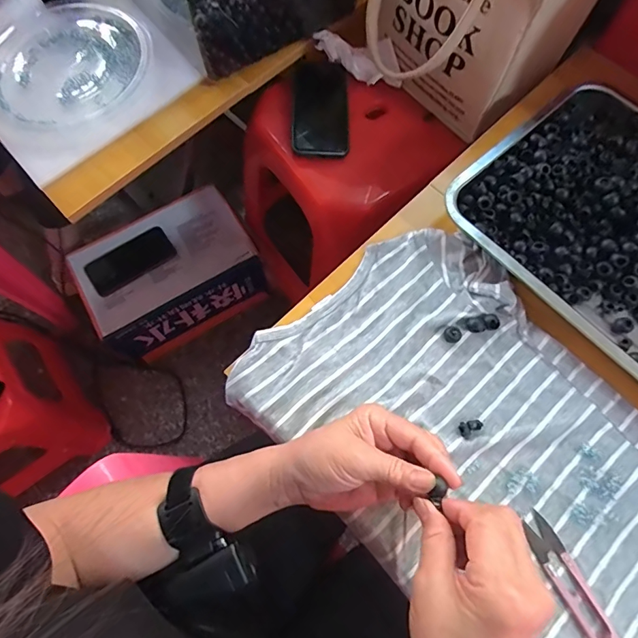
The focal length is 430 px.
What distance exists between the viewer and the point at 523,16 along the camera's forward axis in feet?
1.437

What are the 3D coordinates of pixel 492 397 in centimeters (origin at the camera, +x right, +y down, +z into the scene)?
(15.7, 7.1, 40.5)

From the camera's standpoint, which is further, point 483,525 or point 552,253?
point 552,253

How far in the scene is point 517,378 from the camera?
410 mm

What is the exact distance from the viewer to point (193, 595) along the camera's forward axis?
0.337 m

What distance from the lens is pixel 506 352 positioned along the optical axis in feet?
1.367

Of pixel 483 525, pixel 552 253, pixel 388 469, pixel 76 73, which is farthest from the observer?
pixel 76 73

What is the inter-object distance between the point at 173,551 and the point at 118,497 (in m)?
0.063

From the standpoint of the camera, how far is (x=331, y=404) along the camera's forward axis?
0.401m

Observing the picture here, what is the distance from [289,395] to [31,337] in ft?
2.542

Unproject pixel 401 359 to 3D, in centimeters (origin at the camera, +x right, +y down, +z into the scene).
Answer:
(7.7, 3.8, 41.6)

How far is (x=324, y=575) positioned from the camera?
1.652 ft

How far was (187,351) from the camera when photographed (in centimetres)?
95.0

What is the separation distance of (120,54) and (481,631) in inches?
27.90

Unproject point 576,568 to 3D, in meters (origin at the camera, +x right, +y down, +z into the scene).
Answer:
(0.202, 0.196, 0.360)

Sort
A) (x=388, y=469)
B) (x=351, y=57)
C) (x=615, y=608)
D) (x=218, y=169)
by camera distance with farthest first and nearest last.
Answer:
(x=218, y=169) > (x=351, y=57) > (x=615, y=608) > (x=388, y=469)

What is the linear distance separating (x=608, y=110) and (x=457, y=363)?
13.45 inches

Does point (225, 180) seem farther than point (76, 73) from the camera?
Yes

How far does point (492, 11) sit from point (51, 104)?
538 millimetres

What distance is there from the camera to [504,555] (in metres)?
0.257

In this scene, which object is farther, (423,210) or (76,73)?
(76,73)

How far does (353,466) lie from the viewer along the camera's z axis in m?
0.323

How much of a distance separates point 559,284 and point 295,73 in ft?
1.479
